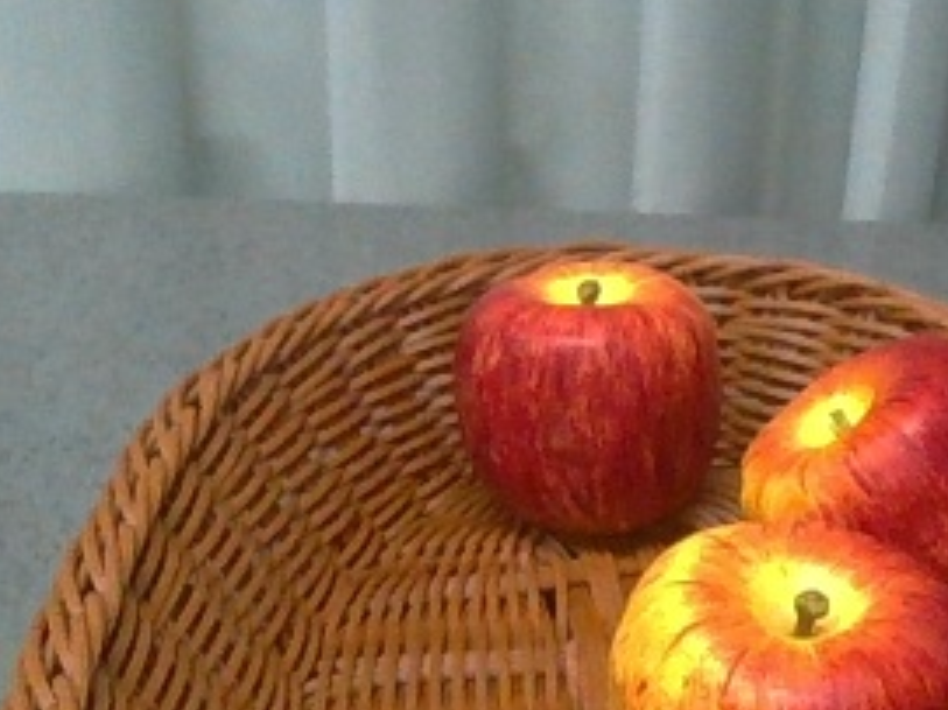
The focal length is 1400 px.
(1) How wide should I open the fingers to get around the red apple at pixel (589, 382)?
[A] 6 inches
[B] 12 inches
[C] 3 inches
Solution: C
(2) Please compute the straight-line distance between the apple basket at pixel (348, 669) and the red apple at pixel (589, 382).
[A] 2 inches
[B] 4 inches
[C] 1 inch
[D] 6 inches
Solution: B
